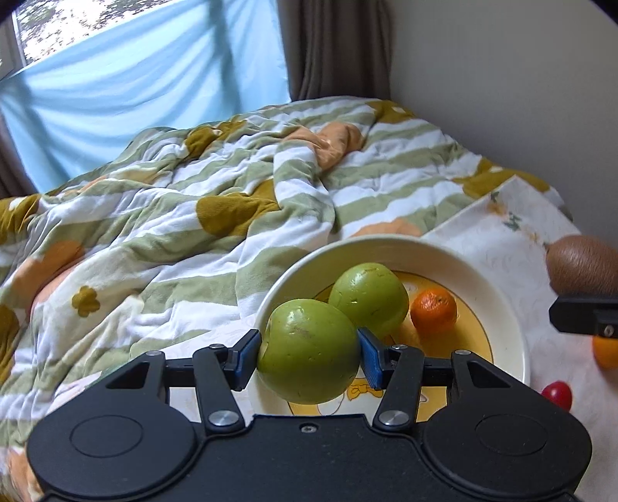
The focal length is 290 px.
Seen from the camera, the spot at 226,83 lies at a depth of 1043mm.
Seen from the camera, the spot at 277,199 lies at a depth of 534mm.
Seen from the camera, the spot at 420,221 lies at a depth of 477mm.
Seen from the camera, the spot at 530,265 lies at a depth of 238mm.
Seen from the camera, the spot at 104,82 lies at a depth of 768mm.
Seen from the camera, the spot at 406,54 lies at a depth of 865mm.
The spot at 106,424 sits 48mm from the camera.
